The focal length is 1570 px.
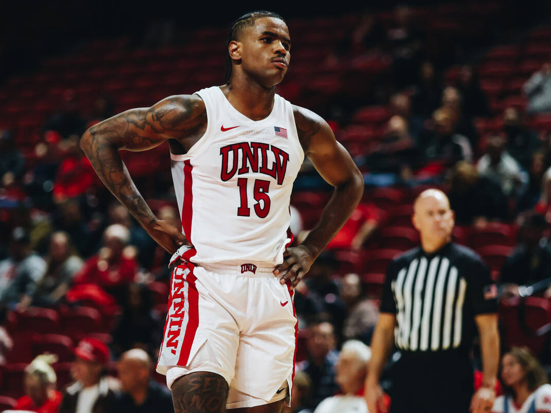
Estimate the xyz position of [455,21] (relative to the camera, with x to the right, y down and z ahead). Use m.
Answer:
(2.92, -3.00, 25.46)

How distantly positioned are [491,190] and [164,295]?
11.5ft

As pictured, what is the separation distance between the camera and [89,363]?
1259 cm

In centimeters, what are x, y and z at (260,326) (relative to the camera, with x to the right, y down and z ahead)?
(-6, 45, 584)

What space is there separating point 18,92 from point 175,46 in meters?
3.36

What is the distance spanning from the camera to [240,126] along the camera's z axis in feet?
19.7

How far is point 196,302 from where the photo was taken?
5774 millimetres

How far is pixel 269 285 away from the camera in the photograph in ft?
19.5

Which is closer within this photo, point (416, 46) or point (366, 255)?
point (366, 255)

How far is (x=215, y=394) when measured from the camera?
18.0 ft

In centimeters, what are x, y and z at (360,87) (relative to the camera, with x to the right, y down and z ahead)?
(130, -182, 2395)

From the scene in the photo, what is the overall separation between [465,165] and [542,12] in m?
11.5

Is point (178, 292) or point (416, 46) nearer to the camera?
point (178, 292)

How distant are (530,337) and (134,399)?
312cm

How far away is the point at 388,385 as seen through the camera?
11.2 meters

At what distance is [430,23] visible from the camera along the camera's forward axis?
24.8 meters

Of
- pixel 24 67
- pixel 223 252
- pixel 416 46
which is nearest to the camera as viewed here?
pixel 223 252

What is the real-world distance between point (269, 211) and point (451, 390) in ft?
8.97

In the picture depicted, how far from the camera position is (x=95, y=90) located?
2981cm

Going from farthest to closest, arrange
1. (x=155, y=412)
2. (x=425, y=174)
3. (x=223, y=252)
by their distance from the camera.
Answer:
(x=425, y=174)
(x=155, y=412)
(x=223, y=252)

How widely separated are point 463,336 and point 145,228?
9.46ft

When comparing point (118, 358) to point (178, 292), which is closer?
point (178, 292)

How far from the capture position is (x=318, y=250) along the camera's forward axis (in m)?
6.50
